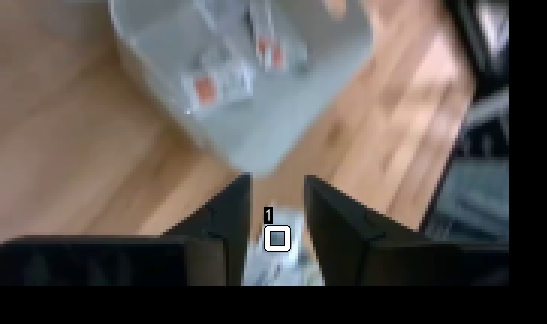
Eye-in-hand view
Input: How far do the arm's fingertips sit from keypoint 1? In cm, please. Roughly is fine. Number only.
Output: 18
